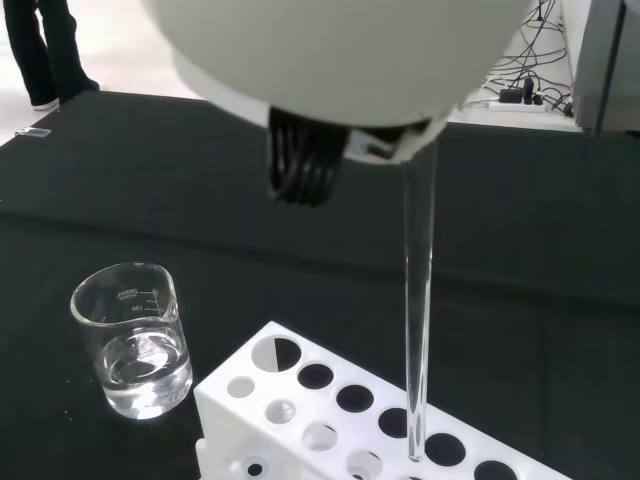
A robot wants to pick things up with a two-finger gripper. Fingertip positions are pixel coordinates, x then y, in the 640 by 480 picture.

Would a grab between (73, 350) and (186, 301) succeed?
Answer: Yes

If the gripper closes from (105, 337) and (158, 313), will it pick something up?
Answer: No

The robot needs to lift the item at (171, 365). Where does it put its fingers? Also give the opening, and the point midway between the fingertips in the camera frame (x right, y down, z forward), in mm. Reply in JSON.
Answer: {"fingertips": [[64, 343], [193, 303]], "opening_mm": 90, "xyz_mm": [-137, 59, 439]}

